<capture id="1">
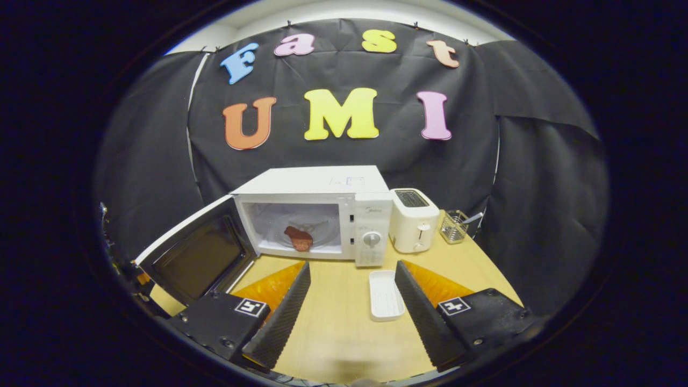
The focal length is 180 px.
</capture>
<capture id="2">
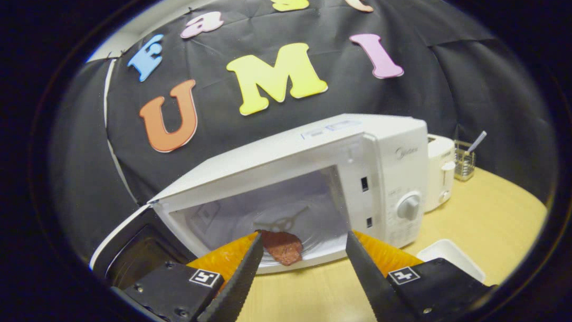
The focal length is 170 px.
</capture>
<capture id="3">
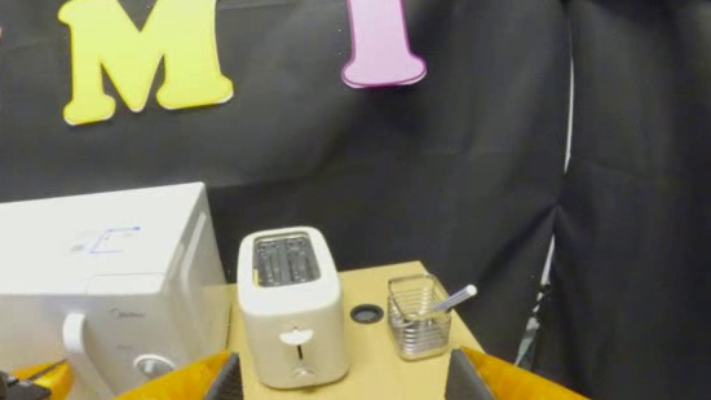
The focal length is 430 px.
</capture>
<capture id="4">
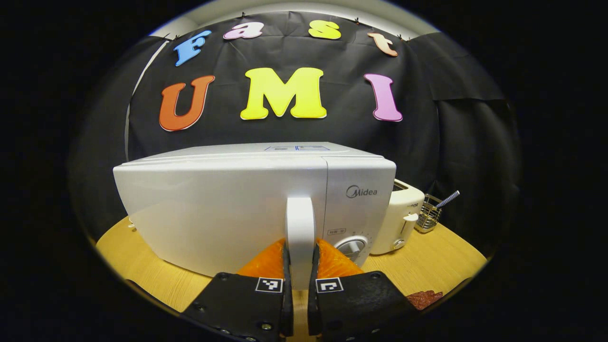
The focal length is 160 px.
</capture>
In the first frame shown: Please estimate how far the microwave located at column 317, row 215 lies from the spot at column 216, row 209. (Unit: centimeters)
39.2
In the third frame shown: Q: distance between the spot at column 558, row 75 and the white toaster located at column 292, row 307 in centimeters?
82.1
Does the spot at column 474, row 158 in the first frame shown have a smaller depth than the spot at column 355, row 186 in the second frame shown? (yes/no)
No
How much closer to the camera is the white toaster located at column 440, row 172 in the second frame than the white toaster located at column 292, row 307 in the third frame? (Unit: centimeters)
21.8
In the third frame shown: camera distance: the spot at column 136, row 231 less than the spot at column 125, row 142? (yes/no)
Yes
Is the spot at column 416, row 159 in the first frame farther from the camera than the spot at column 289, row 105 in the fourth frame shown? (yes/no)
Yes
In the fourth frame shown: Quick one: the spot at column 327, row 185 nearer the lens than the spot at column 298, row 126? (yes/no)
Yes
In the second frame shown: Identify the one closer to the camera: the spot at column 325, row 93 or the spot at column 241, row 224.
spot at column 241, row 224
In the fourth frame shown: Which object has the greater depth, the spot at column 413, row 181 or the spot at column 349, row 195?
spot at column 413, row 181
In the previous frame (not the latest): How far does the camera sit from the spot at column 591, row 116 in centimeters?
79.3
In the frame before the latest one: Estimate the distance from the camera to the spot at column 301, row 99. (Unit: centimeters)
78.5
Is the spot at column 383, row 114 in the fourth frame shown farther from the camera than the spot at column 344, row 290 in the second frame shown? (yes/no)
Yes
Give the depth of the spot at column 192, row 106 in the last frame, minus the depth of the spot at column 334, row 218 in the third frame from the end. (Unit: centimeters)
11.4
